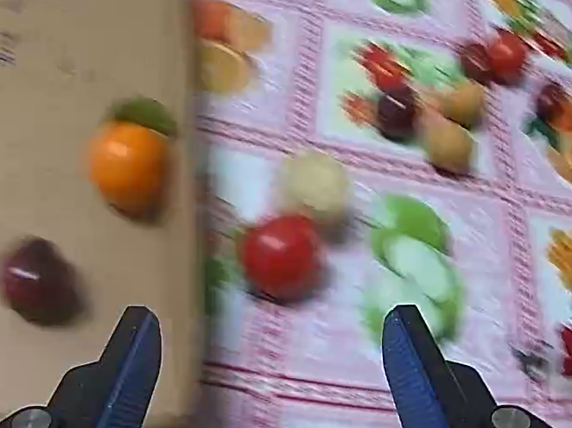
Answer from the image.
Which piece, right or left, would the red tomato near (279, 251) land in if the picture were sliced top to bottom at a point between the small orange near (125, 154) and the red tomato near (279, 251)?

Right

If the box drawn around the red tomato near (279, 251) is expanded until it covers the small orange near (125, 154) too, which vertical edge of the box stays where it was, the left or right one?

Right

If this picture were rotated 90 degrees counterclockwise, which of the red tomato near (279, 251) or the small orange near (125, 154) would be further left?

The small orange

